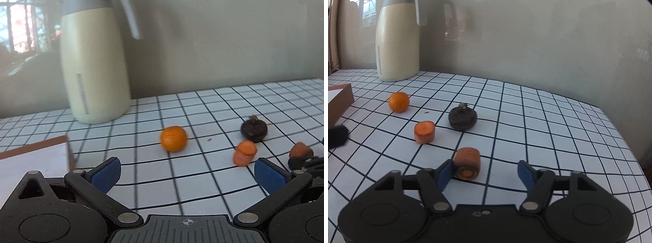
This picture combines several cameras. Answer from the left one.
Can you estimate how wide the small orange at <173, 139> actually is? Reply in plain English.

About 40 mm across.

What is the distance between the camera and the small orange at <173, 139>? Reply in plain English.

275 mm from the camera.

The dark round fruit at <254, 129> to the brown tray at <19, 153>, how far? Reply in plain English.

They're about 353 mm apart.

